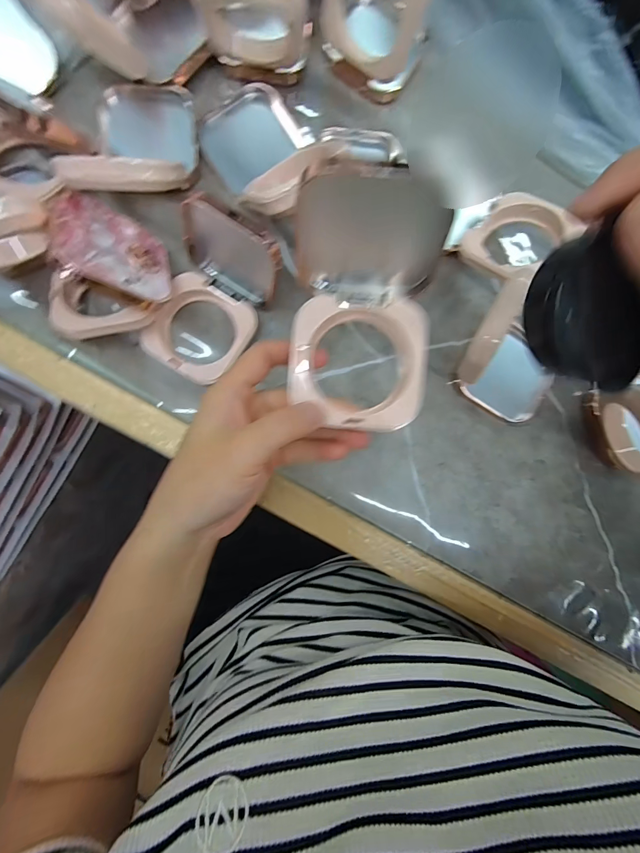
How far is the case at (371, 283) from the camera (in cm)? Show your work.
Endpoints: (376, 170), (364, 430)
Actual size: about 16.3 cm
Size in pixels = sqrt((376 - 364)^2 + (430 - 170)^2) = 260 px
Focal length: about 370 px
Depth = focal length * actual size / size in pixels = 370 * 16.3 / 260 = 23.2 cm
